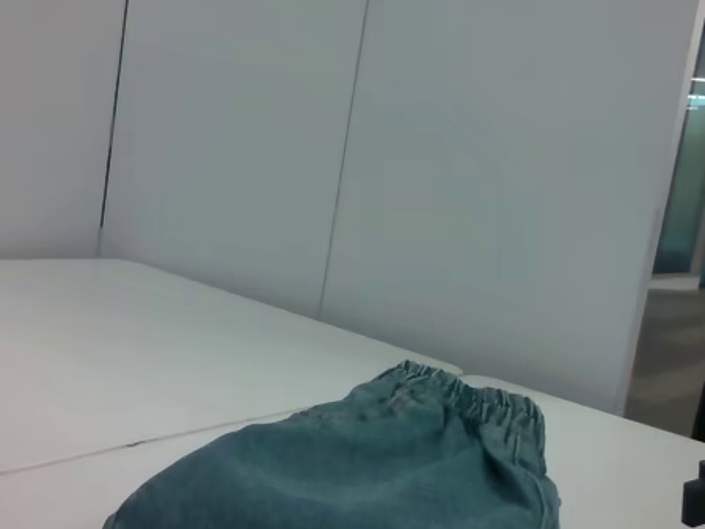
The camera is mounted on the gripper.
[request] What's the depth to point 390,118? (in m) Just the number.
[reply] 1.208
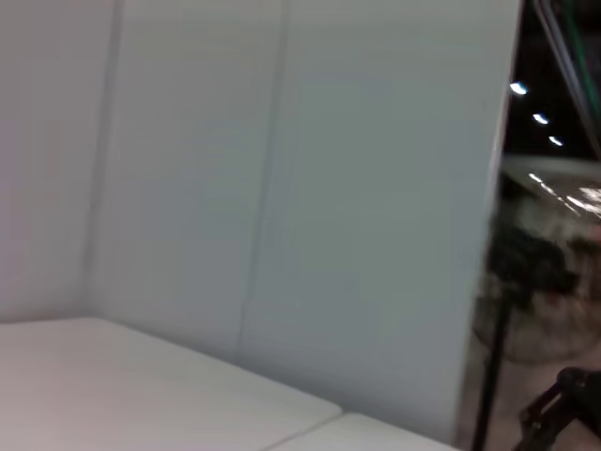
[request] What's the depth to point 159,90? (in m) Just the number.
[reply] 1.174
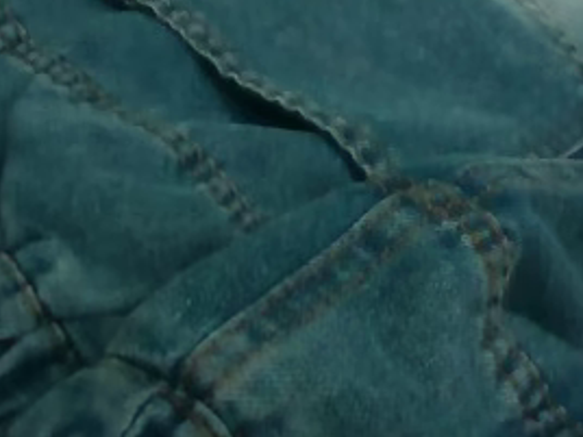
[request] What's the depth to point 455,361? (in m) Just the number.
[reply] 0.252
